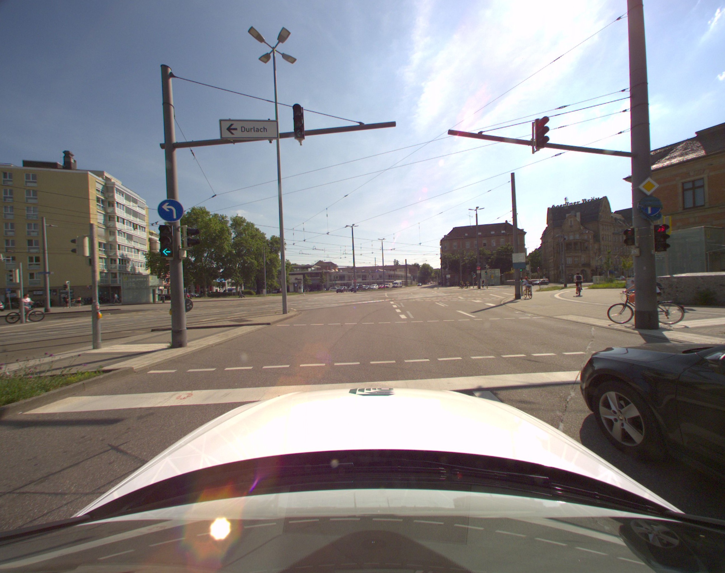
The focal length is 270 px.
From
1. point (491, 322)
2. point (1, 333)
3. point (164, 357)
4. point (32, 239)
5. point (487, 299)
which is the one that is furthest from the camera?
point (32, 239)

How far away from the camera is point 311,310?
1712 centimetres

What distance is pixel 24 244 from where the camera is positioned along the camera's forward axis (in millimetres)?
44510

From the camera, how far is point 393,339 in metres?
7.75

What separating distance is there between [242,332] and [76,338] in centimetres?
617

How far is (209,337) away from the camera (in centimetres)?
847

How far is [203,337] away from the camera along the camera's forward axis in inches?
338

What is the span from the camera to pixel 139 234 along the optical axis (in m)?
60.3

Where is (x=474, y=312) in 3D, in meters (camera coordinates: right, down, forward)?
(5.71, 1.46, 14.45)

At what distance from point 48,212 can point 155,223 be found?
2043 inches

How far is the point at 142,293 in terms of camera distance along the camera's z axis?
39.5 metres

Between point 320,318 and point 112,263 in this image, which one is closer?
point 320,318

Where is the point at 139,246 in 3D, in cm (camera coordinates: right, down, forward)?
(-5043, -848, 5998)

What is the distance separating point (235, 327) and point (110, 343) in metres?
3.60

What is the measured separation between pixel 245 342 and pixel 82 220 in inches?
2412

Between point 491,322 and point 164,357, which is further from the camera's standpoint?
point 491,322

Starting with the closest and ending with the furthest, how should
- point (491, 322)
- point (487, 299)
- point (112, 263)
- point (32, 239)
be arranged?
point (491, 322) < point (487, 299) < point (32, 239) < point (112, 263)

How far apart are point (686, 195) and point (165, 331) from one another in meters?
44.5

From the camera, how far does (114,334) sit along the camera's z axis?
1045 cm

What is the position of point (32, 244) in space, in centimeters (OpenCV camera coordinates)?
(-5613, -661, 4547)

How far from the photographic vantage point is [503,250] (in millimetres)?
77200

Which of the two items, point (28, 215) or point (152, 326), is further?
point (28, 215)

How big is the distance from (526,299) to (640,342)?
20723 millimetres
